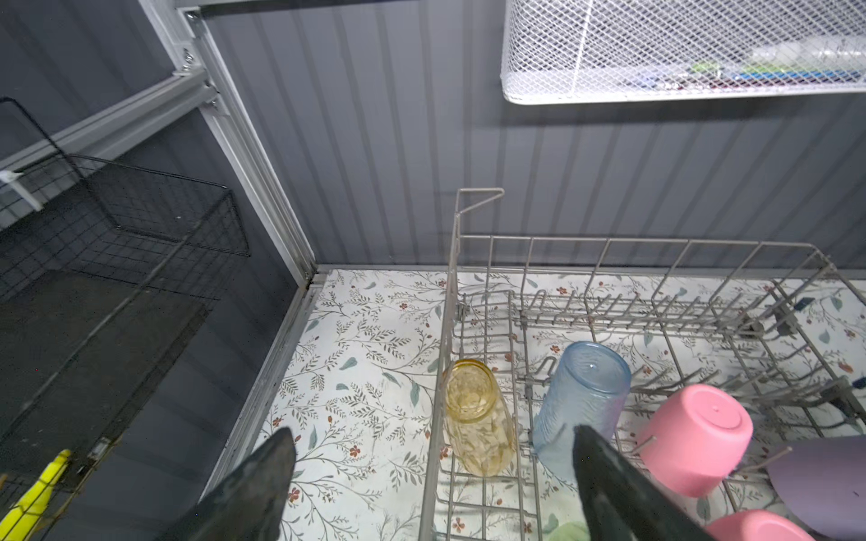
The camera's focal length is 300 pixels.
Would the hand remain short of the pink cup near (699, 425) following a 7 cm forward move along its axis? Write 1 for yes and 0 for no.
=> 1
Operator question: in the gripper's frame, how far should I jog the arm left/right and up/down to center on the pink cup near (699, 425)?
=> right by 27.0 cm / down by 17.9 cm
